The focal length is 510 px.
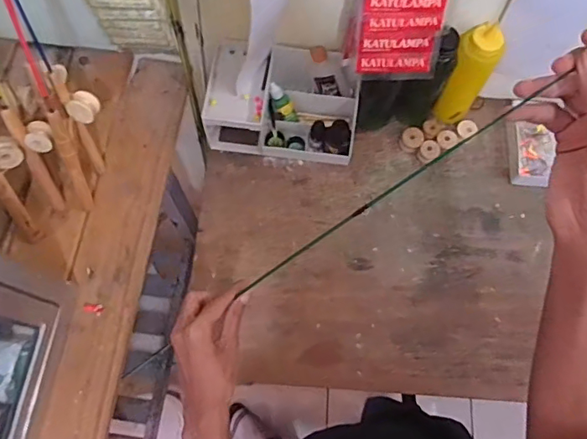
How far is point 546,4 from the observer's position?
64.8 centimetres

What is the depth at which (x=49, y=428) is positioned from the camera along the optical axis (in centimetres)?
61.6

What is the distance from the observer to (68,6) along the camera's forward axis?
0.735 meters

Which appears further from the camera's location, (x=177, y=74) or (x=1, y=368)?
(x=177, y=74)

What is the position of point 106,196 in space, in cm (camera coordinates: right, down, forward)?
(-25.8, -3.2, 71.0)

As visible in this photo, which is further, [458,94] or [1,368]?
[458,94]

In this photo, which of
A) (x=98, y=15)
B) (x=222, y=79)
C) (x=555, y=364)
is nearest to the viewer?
(x=555, y=364)

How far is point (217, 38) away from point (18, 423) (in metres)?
0.581

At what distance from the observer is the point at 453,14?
69.8 cm

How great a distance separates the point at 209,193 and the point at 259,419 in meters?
0.788

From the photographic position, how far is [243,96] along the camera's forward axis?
772mm

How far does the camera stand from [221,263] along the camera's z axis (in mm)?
774

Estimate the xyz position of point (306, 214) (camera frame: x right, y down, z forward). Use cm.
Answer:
(2.0, -0.7, 79.9)

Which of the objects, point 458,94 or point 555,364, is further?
point 458,94

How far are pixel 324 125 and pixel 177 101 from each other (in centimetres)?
22.5

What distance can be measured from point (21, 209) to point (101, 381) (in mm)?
238

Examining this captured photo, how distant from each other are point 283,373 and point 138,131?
0.406m

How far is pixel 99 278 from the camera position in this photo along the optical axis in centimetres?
68.3

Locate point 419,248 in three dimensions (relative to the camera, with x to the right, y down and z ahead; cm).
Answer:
(19.5, 4.5, 79.3)

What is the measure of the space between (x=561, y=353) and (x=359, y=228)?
1.373ft

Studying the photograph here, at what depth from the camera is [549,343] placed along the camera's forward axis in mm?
404

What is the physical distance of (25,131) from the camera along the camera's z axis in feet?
1.945

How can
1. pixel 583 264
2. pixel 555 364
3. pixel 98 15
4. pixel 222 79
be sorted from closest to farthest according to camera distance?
1. pixel 583 264
2. pixel 555 364
3. pixel 98 15
4. pixel 222 79
